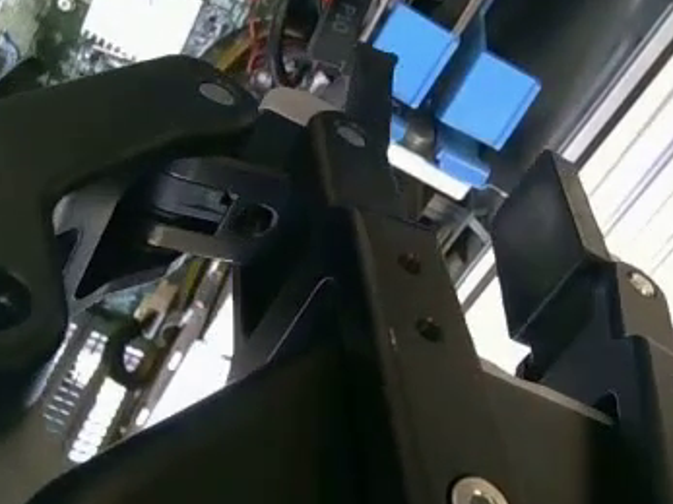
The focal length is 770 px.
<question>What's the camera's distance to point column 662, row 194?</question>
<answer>Approximately 41.1 centimetres.</answer>
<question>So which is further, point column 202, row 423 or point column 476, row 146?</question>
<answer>Point column 476, row 146.</answer>
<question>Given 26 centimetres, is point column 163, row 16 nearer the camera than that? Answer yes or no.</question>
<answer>No</answer>
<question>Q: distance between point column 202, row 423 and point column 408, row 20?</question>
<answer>Straight line: 16.7 centimetres.</answer>
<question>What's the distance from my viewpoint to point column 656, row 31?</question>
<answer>19.9 centimetres or so.</answer>
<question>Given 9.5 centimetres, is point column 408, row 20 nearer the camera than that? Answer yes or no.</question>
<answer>No</answer>
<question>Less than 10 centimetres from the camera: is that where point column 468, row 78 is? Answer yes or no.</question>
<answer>No</answer>
